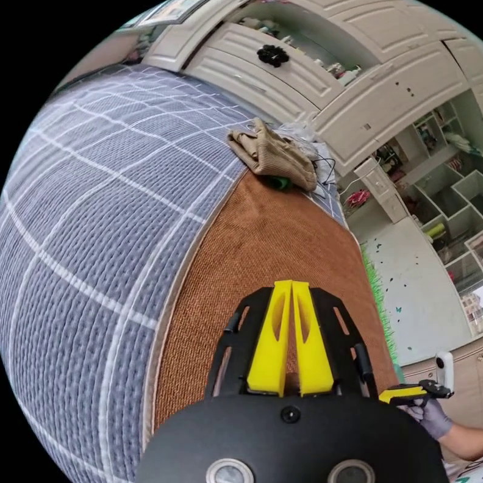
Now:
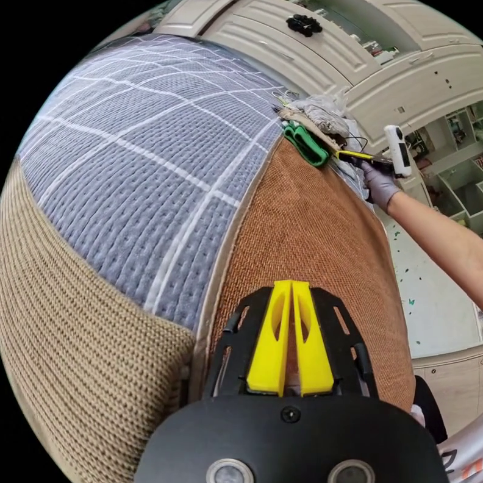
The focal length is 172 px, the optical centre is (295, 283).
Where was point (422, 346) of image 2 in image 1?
[414, 351]
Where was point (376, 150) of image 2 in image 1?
[348, 168]
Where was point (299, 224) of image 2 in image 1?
[256, 235]
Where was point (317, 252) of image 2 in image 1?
[271, 256]
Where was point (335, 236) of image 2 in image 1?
[293, 244]
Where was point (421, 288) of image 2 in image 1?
[407, 295]
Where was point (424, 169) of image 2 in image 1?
[399, 181]
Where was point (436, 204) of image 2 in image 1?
[414, 213]
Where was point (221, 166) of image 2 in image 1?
[194, 195]
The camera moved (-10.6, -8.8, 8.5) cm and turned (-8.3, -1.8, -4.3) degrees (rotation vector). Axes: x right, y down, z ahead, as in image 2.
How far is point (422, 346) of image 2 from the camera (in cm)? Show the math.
Match in image 1: (414, 351)
Lens distortion: too large to triangulate
Estimated depth: about 177.7 cm
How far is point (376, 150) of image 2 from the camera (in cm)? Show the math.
Match in image 1: (348, 168)
Lens distortion: too large to triangulate
Estimated depth: about 151.3 cm
